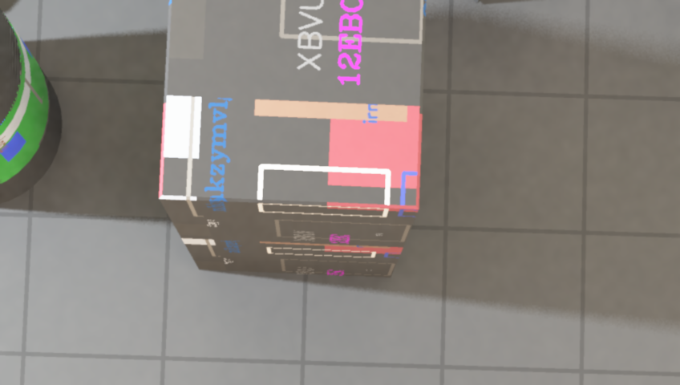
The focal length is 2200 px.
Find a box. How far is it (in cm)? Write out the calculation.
Location: (293, 132)
Endpoints: (163, 130), (420, 139)
Size in the image = sqrt((420 - 163)^2 + (139 - 130)^2) = 257 px
Actual size ≈ 6.9 cm
Depth = focal length * actual size / size in the image = 2200 * 6.9 / 257 = 59.1 cm
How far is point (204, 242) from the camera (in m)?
0.699
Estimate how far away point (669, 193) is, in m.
0.803
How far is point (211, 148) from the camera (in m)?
0.589
